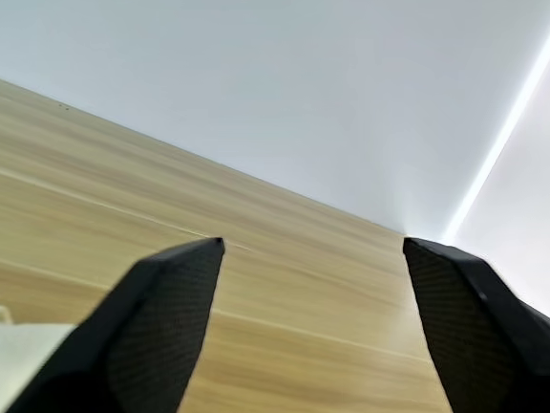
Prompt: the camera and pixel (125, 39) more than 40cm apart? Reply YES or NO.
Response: YES

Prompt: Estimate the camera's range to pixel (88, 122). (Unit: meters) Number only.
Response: 0.507

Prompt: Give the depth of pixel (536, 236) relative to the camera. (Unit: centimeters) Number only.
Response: 57.5

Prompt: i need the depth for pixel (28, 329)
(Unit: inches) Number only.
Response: 6.1

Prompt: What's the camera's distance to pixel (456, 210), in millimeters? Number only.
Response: 705

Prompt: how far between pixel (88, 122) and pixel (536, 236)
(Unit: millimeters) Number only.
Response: 877

